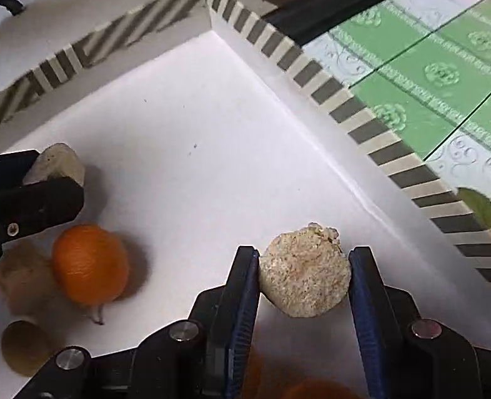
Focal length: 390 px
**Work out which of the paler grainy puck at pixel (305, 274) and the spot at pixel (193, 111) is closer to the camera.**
the paler grainy puck at pixel (305, 274)

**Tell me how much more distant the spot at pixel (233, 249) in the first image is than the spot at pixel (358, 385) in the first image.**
~3.2 centimeters

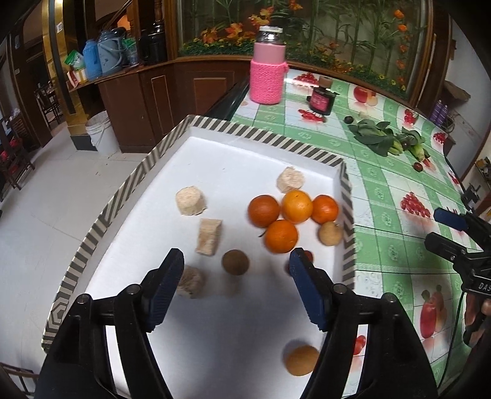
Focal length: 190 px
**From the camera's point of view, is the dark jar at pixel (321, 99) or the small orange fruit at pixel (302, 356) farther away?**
the dark jar

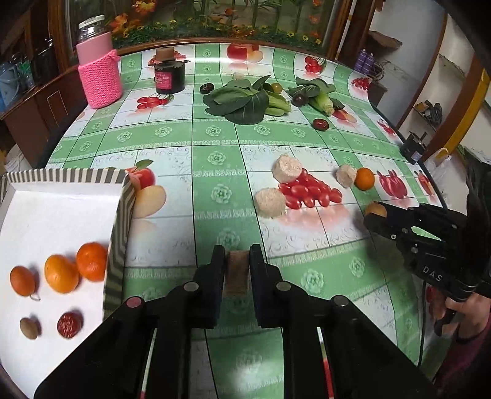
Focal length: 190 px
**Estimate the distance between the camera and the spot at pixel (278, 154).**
~22.8 centimeters

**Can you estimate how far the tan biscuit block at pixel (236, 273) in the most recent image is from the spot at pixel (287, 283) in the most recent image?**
~4.4 centimeters

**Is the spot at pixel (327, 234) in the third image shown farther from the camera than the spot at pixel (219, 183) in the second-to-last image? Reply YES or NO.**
NO

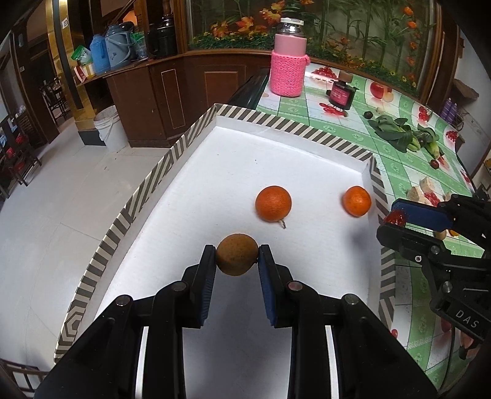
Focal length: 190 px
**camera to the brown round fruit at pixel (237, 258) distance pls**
~10.8 centimeters

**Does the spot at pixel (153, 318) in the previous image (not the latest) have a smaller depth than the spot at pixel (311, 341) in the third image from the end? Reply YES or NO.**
YES

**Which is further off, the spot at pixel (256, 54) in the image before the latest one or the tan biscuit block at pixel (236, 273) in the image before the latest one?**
the spot at pixel (256, 54) in the image before the latest one

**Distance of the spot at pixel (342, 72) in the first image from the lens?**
~20.0 centimeters

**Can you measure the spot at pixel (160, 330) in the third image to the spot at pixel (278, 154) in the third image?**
~22.0 centimeters

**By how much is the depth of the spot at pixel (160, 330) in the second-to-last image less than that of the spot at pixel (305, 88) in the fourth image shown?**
36.5 centimeters

